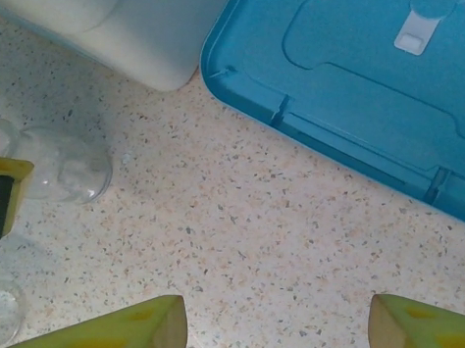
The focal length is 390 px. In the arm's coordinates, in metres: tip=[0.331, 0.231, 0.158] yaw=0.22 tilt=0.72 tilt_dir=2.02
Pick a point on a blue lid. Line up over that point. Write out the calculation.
Blue lid: at (417, 55)
Spot straight below the gripper: (322, 283)
Error right in the image ≈ 0.066 m
Error up in the image ≈ 0.139 m
Image right, in the arm's axes = (cos(yaw), sin(yaw)) = (cos(0.22), sin(0.22)) = (0.976, 0.218)
Image up, in the arm's axes = (-sin(yaw), cos(yaw)) = (-0.218, 0.976)
Move = error right × image right + error up × image up = 0.066 × (0.976, 0.218) + 0.139 × (-0.218, 0.976) = (0.034, 0.150) m
Goal = tip + move = (0.331, 0.231) + (0.034, 0.150) = (0.365, 0.381) m
Distance to move = √(0.034² + 0.150²) = 0.154 m
Lined up to begin with (within 0.02 m)? 0.154 ≥ 0.02, so no
